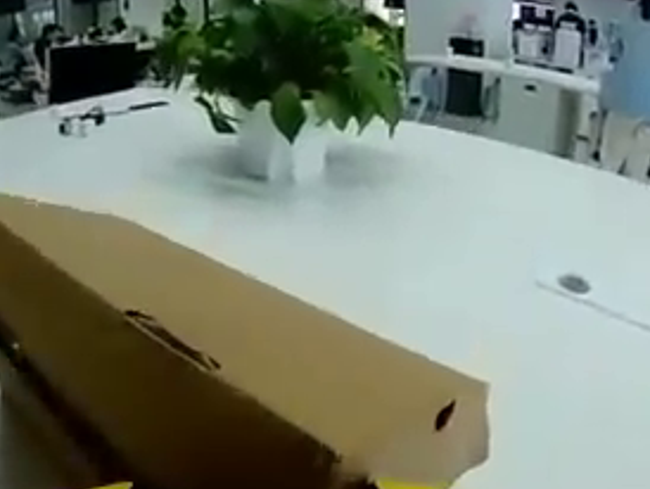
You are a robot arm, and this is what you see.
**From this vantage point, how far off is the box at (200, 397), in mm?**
121 mm

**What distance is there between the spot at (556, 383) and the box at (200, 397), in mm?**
334 mm

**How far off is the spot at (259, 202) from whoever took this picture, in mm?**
678 mm

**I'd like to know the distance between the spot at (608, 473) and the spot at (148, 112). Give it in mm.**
1325 mm

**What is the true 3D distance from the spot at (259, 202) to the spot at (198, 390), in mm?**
567 mm

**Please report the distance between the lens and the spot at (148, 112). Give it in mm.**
1289 mm

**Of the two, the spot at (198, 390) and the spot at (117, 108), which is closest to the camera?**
The spot at (198, 390)

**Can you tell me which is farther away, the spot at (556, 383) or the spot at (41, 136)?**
The spot at (41, 136)

